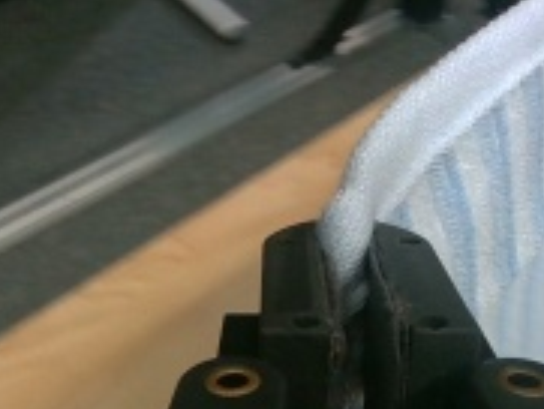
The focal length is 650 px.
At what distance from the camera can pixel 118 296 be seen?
1.285 feet

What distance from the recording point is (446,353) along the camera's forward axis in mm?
77

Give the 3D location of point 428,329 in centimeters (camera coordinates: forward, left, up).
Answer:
(7.7, -1.9, -1.5)

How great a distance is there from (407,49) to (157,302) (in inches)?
54.37

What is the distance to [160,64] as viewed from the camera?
5.247ft

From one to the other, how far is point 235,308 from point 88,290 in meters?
0.091

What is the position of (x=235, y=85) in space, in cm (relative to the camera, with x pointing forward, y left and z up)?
(154.9, 8.3, 27.3)

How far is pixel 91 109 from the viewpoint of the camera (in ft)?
4.910

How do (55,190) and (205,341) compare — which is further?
(55,190)

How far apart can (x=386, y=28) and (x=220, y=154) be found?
59.6 cm

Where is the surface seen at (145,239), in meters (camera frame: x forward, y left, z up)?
(1.263, 0.243, -0.069)

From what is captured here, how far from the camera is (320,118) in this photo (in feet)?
4.862

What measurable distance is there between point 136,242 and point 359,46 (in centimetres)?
76.6

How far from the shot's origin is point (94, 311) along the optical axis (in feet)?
1.264

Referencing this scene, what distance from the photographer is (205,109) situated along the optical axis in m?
1.498

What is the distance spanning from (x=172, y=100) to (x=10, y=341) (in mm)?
1189

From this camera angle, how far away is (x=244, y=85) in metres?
1.549

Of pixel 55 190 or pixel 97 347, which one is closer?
pixel 97 347

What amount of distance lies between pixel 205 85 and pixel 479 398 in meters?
1.518

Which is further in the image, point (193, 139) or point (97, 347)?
point (193, 139)

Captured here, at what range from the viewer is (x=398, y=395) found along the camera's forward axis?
0.078 metres
